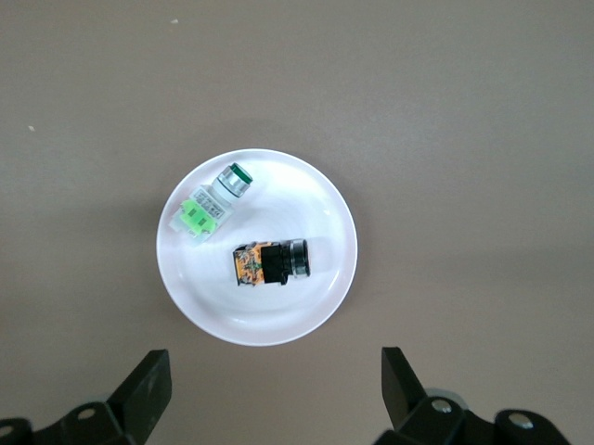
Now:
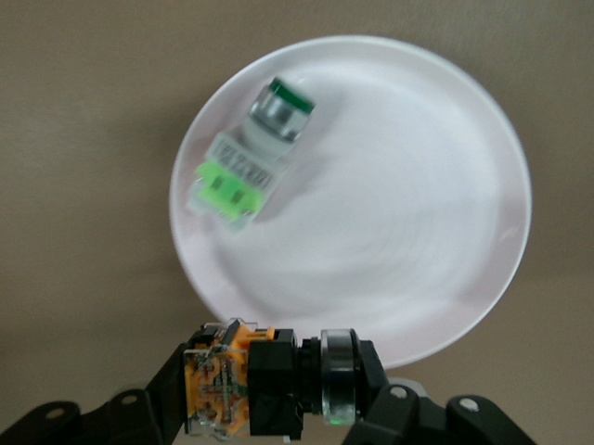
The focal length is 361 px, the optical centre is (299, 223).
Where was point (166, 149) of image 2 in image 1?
[161, 191]
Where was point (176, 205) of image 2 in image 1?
[162, 223]
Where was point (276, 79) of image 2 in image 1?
[234, 163]
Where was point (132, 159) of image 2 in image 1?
[137, 193]
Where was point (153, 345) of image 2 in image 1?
[114, 325]
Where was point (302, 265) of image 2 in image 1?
[232, 273]
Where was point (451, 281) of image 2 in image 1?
[319, 292]
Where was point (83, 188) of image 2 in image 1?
[98, 206]
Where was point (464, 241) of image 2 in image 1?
[327, 267]
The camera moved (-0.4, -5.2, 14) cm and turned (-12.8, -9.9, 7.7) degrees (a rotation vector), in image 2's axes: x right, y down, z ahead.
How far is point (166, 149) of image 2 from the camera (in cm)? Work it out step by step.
Same point in image 1: (161, 191)
Lens distortion: small
With the camera's turn undone = (161, 191) rotated by (12.8, 9.9, -7.7) degrees = (216, 125)
Parallax in x = 216 − 166 = 50 px
Pixels from centre = 216 − 299 = -83 px
Depth = (focal length × move right − pixels from centre × move ahead) ÷ parallax = (361 × (-0.4) − (-83) × 14) ÷ 50 = (-144.4 − (-1162)) ÷ 50 = 1017.6 ÷ 50 = 20.4 cm
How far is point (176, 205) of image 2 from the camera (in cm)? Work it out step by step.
Same point in image 1: (162, 223)
Lens distortion: small
With the camera's turn undone = (162, 223) rotated by (12.8, 9.9, -7.7) degrees = (224, 157)
Parallax in x = 224 − 176 = 48 px
Pixels from centre = 224 − 299 = -75 px
Depth = (focal length × move right − pixels from centre × move ahead) ÷ parallax = (361 × (-0.4) − (-75) × 14) ÷ 48 = (-144.4 − (-1050)) ÷ 48 = 905.6 ÷ 48 = 18.9 cm
